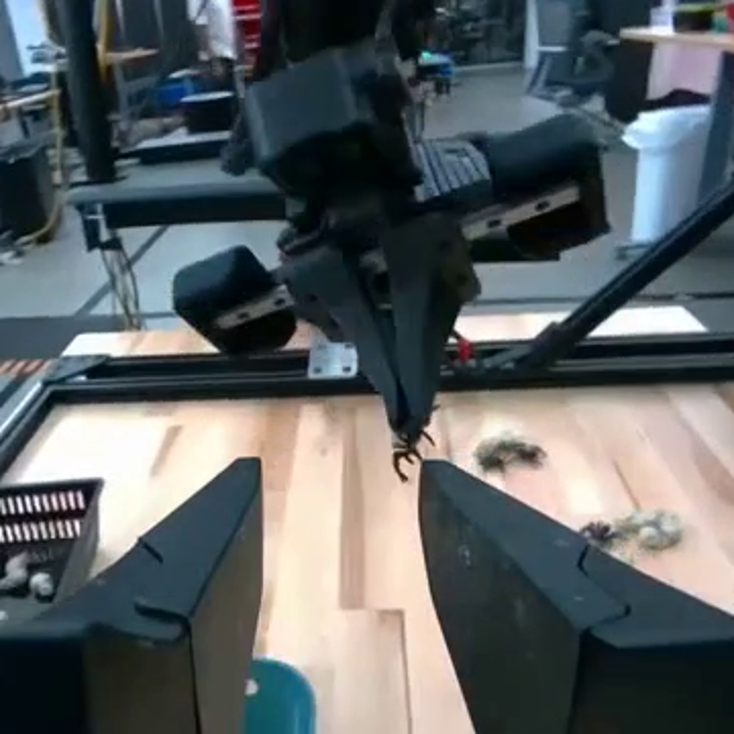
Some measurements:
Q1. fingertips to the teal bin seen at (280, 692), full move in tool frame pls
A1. Left: 12 millimeters, then down: 215 millimeters, then forward: 166 millimeters.

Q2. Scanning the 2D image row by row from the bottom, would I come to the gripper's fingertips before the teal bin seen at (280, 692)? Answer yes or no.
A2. No.

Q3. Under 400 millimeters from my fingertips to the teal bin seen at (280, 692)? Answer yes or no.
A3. Yes.

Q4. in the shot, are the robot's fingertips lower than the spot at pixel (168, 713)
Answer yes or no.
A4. No.

